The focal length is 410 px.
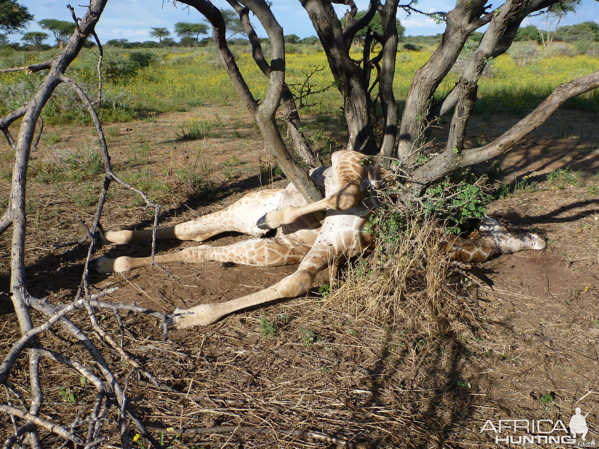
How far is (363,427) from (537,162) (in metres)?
6.09

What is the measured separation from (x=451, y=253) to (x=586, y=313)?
3.73 ft

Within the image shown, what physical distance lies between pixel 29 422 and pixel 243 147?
6712 mm

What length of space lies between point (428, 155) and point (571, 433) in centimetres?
253

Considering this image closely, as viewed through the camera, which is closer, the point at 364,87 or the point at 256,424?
the point at 256,424

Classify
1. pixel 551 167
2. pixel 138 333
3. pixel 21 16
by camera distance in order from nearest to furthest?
pixel 138 333 → pixel 551 167 → pixel 21 16

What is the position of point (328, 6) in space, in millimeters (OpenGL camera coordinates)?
(327, 2425, -4523)

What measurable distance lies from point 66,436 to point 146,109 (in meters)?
10.8

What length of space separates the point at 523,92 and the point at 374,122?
8157 millimetres

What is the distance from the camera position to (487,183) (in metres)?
5.91

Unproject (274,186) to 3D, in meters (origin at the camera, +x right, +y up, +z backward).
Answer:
(-0.37, 0.55, -5.91)

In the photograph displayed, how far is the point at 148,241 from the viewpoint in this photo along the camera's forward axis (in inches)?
179

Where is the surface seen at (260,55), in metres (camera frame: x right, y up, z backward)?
(-0.41, 1.75, -4.23)

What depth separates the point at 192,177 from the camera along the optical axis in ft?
18.9

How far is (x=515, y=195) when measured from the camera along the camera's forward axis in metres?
5.60

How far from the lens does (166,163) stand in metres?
6.70

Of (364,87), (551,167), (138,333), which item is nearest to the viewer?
(138,333)

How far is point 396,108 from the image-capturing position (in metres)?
5.27

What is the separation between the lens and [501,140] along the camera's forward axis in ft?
11.0

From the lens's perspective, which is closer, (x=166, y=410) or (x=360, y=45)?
(x=166, y=410)

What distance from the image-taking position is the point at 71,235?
4.50 m

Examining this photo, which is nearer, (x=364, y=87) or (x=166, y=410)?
(x=166, y=410)

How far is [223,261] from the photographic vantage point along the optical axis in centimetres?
414
